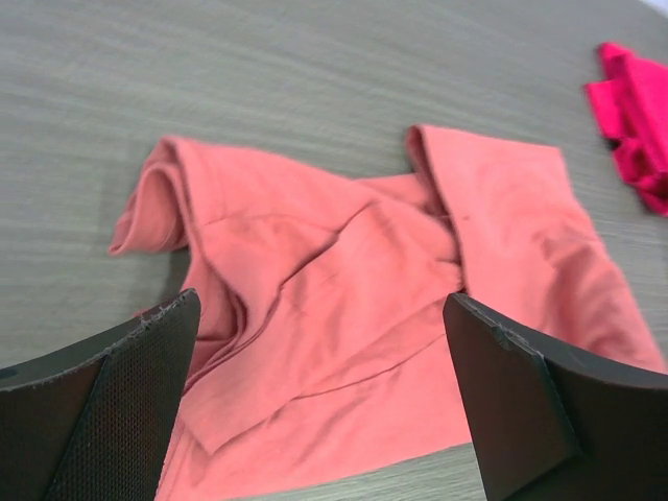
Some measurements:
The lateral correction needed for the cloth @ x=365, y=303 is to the right.
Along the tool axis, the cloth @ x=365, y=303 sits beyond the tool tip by 2.5in.
